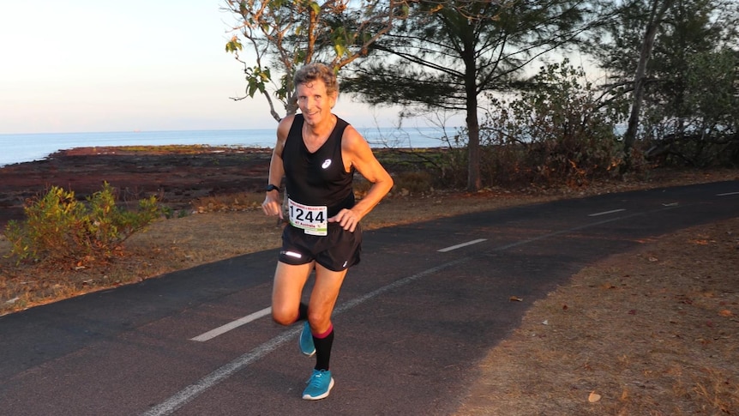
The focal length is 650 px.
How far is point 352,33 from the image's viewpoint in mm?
14523

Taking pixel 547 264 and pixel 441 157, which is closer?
pixel 547 264

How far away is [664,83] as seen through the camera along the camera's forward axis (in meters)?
24.9

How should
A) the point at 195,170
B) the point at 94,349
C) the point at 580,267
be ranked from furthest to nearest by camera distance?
the point at 195,170, the point at 580,267, the point at 94,349

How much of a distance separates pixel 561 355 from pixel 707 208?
36.1 ft

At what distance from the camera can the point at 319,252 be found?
4258 millimetres

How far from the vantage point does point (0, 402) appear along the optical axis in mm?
4387

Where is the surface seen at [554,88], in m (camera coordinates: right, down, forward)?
(5.51, -3.55, 19.34)

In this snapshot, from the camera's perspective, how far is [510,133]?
67.9 feet

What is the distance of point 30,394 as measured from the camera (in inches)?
179

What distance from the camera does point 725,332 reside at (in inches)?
225

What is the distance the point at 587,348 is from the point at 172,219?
43.0 ft

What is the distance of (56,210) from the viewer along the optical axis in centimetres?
895

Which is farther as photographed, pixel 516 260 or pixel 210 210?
pixel 210 210

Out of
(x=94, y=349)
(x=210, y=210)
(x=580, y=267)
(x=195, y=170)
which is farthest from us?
(x=195, y=170)

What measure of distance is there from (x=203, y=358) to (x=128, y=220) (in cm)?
501

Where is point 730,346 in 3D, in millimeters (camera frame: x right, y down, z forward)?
(2981, 1139, 5352)

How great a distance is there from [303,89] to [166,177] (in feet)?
122

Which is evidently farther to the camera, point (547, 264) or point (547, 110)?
point (547, 110)

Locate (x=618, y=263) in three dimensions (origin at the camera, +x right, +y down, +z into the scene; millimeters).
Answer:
(3380, 756, 8805)

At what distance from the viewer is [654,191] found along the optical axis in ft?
62.6

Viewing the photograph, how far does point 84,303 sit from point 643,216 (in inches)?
430

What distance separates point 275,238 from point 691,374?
8456 millimetres
